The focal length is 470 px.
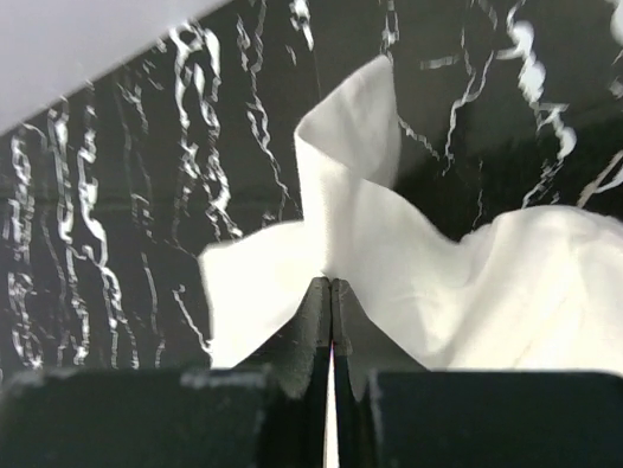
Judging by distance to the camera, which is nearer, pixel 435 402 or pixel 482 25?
pixel 435 402

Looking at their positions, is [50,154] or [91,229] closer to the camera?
[91,229]

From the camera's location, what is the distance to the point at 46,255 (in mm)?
399

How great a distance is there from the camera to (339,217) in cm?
15.6

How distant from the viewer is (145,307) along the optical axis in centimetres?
31.9

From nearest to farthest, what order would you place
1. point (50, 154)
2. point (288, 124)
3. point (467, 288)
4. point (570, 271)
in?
1. point (570, 271)
2. point (467, 288)
3. point (288, 124)
4. point (50, 154)

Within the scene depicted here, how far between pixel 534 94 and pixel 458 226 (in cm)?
5.7

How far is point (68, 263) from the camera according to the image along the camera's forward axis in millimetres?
378

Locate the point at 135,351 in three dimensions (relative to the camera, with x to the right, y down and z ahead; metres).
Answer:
(-0.122, 0.082, 0.330)

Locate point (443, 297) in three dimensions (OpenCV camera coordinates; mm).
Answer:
(54, 26, 185)

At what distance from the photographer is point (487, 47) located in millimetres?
173

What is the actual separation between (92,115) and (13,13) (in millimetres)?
103

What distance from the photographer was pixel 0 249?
45.4cm

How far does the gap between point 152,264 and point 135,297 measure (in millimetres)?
32

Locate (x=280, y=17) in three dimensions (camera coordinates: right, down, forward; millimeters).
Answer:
(-16, -109, 232)

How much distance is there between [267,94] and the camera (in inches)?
9.48

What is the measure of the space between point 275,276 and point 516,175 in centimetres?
12.8

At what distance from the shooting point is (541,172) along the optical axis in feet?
0.54

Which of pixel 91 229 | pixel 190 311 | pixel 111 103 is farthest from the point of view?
pixel 91 229

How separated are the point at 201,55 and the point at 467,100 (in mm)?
160

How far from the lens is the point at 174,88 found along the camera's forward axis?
0.28 m

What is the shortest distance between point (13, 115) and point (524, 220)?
40.7 centimetres

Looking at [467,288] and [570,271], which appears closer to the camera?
[570,271]
